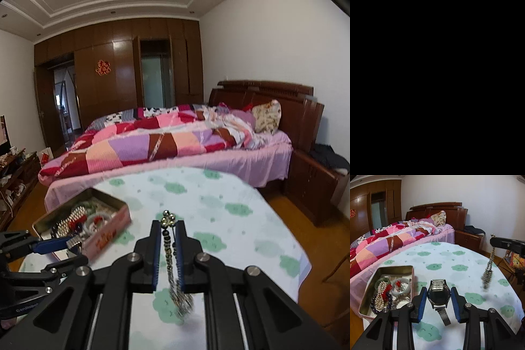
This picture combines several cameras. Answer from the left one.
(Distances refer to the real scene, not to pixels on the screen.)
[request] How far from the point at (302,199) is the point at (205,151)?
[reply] 975 millimeters
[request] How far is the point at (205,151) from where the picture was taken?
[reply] 1094 millimeters
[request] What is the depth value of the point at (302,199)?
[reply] 1108 millimeters
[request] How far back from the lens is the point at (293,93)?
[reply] 1193 millimeters
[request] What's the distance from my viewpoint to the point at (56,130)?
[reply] 3139 millimeters
